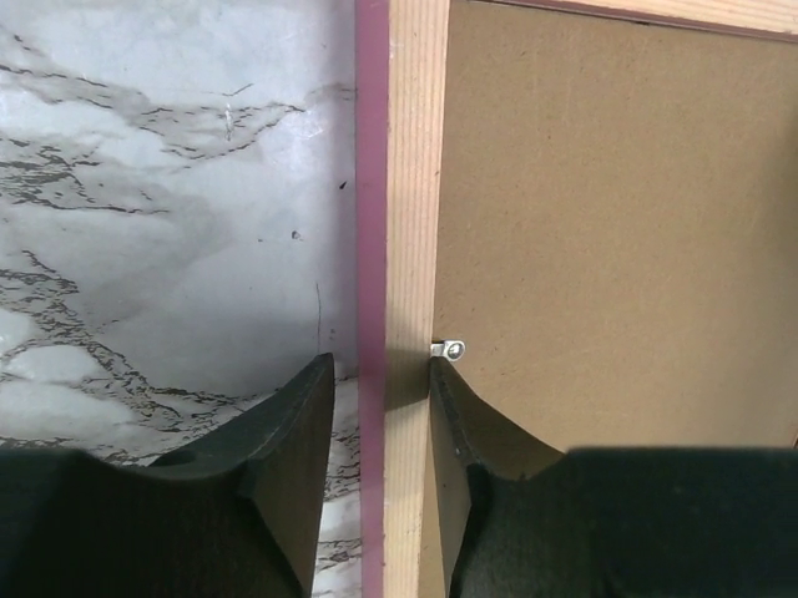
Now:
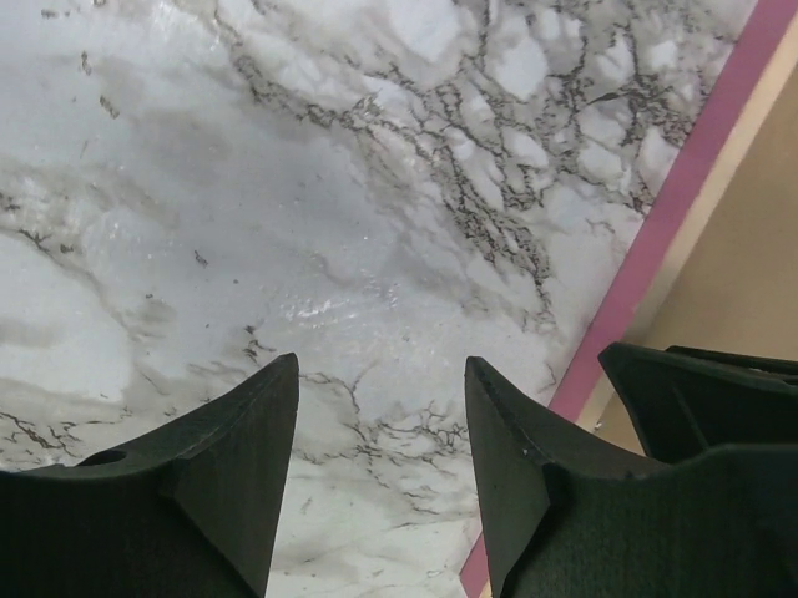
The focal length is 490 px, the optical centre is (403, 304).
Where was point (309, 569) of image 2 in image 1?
out of view
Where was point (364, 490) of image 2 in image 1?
out of view
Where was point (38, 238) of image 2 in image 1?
out of view
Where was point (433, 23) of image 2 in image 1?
out of view
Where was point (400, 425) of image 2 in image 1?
out of view
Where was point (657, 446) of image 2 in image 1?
moved
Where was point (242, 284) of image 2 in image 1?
out of view
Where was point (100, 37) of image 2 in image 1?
out of view
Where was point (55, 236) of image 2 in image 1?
out of view
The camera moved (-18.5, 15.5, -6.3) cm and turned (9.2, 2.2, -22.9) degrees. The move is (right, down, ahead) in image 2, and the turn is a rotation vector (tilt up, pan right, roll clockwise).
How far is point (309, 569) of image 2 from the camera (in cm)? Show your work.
Match in image 1: out of view, so can't triangulate
Estimated depth ≈ 25.1 cm
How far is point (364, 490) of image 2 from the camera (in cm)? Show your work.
Match in image 1: out of view, so can't triangulate
Estimated depth ≈ 24.3 cm
